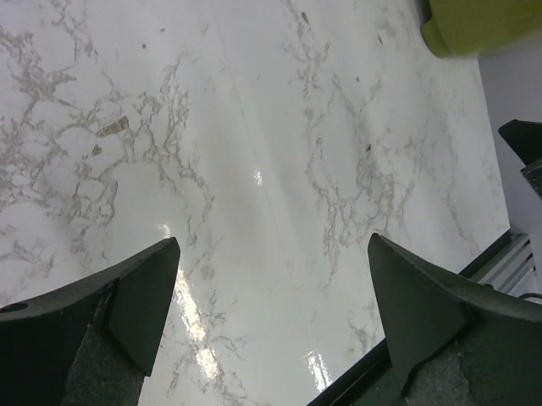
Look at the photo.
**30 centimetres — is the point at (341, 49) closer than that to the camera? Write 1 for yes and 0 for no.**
0

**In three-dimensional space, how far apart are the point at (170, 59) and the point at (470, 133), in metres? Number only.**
0.51

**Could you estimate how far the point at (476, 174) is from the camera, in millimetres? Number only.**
562

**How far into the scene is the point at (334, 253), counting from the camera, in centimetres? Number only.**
36

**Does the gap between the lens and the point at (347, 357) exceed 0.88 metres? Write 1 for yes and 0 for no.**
0

